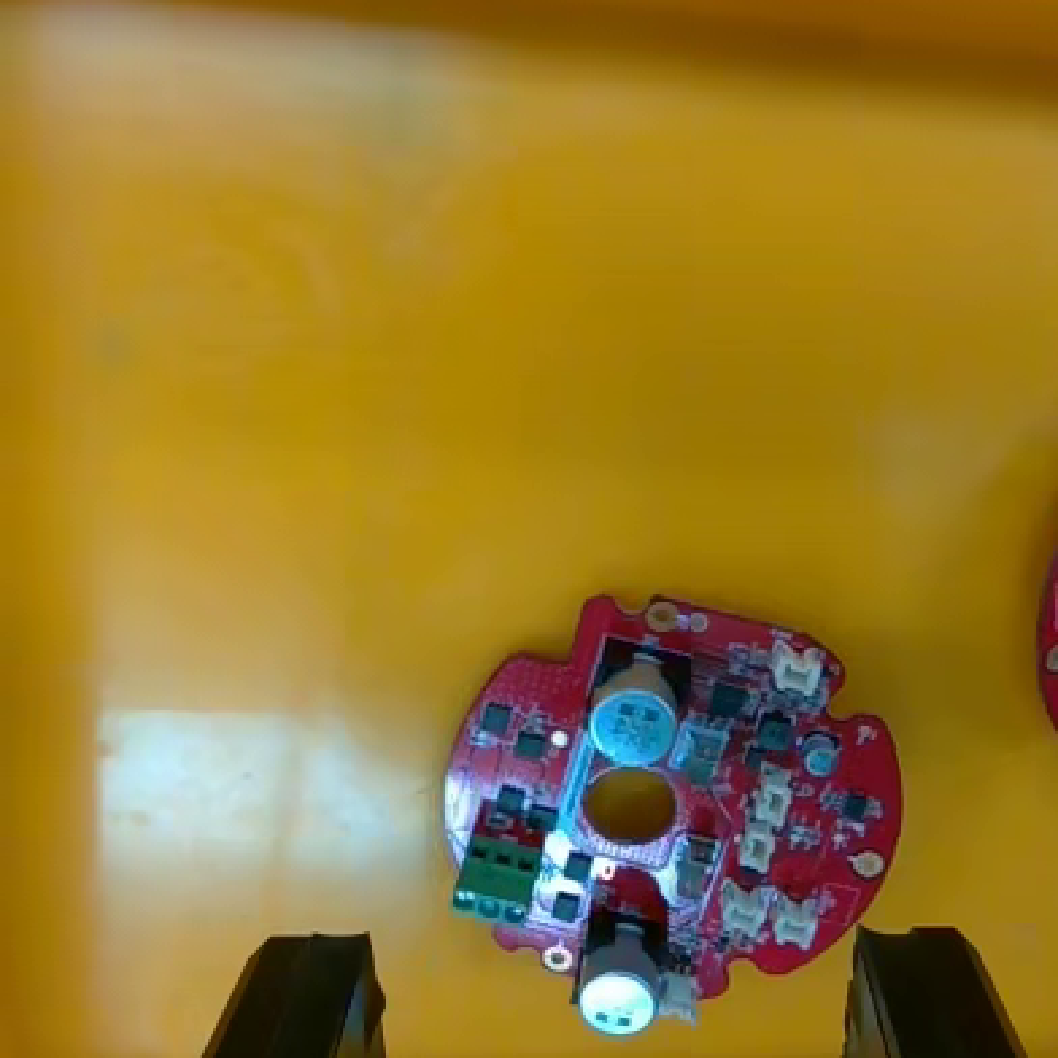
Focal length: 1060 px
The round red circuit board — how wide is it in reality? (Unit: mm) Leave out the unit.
91
